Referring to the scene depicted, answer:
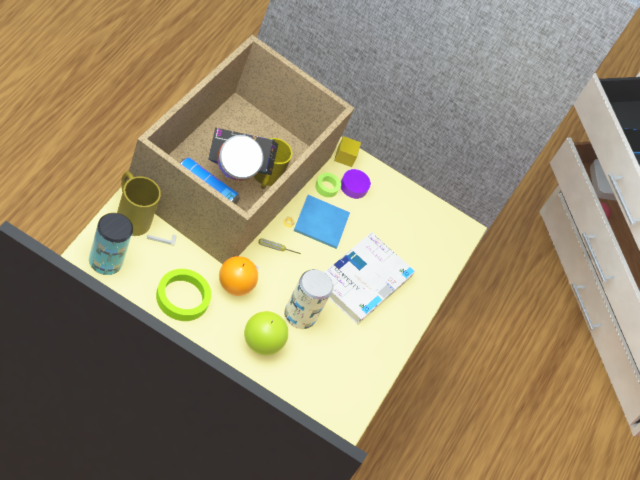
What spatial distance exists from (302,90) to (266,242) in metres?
0.33

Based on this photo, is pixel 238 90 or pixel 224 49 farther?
pixel 224 49

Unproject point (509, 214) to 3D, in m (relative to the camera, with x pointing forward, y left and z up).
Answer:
(3.843, -0.527, 0.071)

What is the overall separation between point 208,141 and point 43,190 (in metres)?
0.77

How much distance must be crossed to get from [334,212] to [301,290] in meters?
0.30

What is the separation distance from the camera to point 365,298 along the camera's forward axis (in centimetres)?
271.7

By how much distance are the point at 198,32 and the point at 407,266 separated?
137.6 cm

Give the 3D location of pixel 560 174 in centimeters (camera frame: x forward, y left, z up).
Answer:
(355.9, -61.9, 16.9)

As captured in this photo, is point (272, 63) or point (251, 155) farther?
point (272, 63)

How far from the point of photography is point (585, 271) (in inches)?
144.42

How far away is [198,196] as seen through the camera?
2599 millimetres

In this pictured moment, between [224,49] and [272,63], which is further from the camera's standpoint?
[224,49]

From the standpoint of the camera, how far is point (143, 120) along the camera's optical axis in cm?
366.8

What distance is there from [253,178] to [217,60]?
1103 millimetres

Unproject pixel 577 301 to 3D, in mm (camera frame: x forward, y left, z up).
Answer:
(3739, -696, -166)

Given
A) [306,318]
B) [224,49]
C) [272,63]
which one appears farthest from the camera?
[224,49]

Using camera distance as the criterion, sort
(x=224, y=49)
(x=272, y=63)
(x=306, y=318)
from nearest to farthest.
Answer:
1. (x=306, y=318)
2. (x=272, y=63)
3. (x=224, y=49)

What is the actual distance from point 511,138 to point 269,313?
74.0 centimetres

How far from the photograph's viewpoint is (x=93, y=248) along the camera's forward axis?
256.6 centimetres

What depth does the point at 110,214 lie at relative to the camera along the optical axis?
8.333 feet

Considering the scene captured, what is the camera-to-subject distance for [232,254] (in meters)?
2.66

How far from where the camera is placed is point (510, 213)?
12.619 feet

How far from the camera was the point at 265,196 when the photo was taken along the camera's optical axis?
260.1 centimetres
